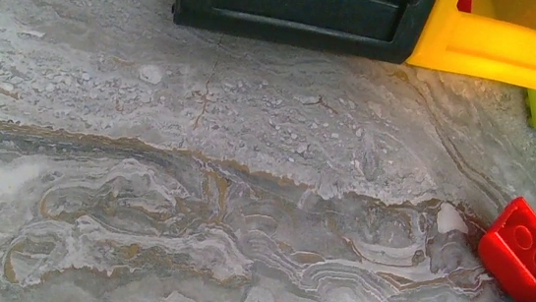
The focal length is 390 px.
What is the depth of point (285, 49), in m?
0.212
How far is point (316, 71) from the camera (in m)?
0.215
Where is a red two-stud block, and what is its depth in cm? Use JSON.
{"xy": [513, 250], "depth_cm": 19.6}
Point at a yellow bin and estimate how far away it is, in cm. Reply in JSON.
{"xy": [498, 41], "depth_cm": 20.4}
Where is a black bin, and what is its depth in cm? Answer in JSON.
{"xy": [363, 9], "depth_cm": 18.0}
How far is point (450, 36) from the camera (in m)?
0.193
